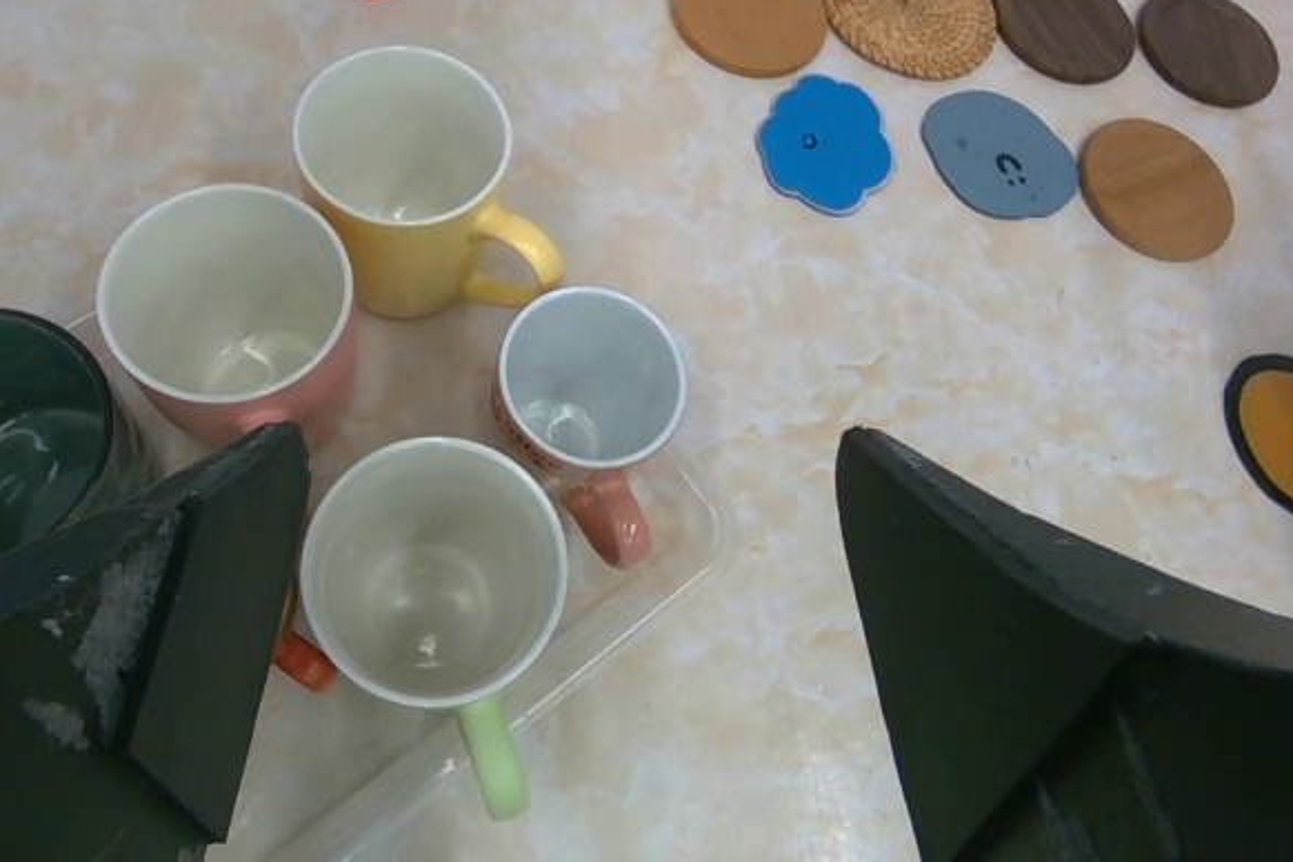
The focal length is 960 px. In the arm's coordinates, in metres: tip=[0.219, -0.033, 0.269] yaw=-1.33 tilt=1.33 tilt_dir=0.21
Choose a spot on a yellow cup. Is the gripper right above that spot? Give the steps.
Yellow cup: at (401, 118)
Going straight down, the gripper lands at: (473, 656)
Offset right in the picture ≈ -0.043 m
Offset up in the picture ≈ 0.207 m
Picture right, in the arm's axes = (cos(yaw), sin(yaw)) = (cos(-1.33), sin(-1.33)) = (0.238, -0.971)
Picture up, in the arm's axes = (-sin(yaw), cos(yaw)) = (0.971, 0.238)
Move = offset right × picture right + offset up × picture up = -0.043 × (0.238, -0.971) + 0.207 × (0.971, 0.238) = (0.191, 0.091) m
New position = tip + move = (0.219, -0.033) + (0.191, 0.091) = (0.410, 0.058) m
Length of the move = √(0.191² + 0.091²) = 0.212 m
Lined up (within 0.02 m)? 0.212 ≥ 0.02, so no
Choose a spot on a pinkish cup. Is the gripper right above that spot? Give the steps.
Pinkish cup: at (225, 283)
Going straight down, the gripper lands at: (473, 656)
Offset right in the picture ≈ -0.105 m
Offset up in the picture ≈ 0.133 m
Picture right, in the arm's axes = (cos(yaw), sin(yaw)) = (cos(-1.33), sin(-1.33)) = (0.238, -0.971)
Picture up, in the arm's axes = (-sin(yaw), cos(yaw)) = (0.971, 0.238)
Move = offset right × picture right + offset up × picture up = -0.105 × (0.238, -0.971) + 0.133 × (0.971, 0.238) = (0.104, 0.134) m
New position = tip + move = (0.219, -0.033) + (0.104, 0.134) = (0.323, 0.101) m
Length of the move = √(0.104² + 0.134²) = 0.170 m
Lined up (within 0.02 m)? 0.170 ≥ 0.02, so no
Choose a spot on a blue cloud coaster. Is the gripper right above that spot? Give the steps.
Blue cloud coaster: at (827, 161)
Going straight down, the gripper lands at: (473, 656)
Offset right in the picture ≈ 0.175 m
Offset up in the picture ≈ 0.258 m
Picture right, in the arm's axes = (cos(yaw), sin(yaw)) = (cos(-1.33), sin(-1.33)) = (0.238, -0.971)
Picture up, in the arm's axes = (-sin(yaw), cos(yaw)) = (0.971, 0.238)
Move = offset right × picture right + offset up × picture up = 0.175 × (0.238, -0.971) + 0.258 × (0.971, 0.238) = (0.292, -0.109) m
New position = tip + move = (0.219, -0.033) + (0.292, -0.109) = (0.511, -0.142) m
Length of the move = √(0.292² + (-0.109)²) = 0.312 m
Lined up (within 0.02 m)? 0.312 ≥ 0.02, so no
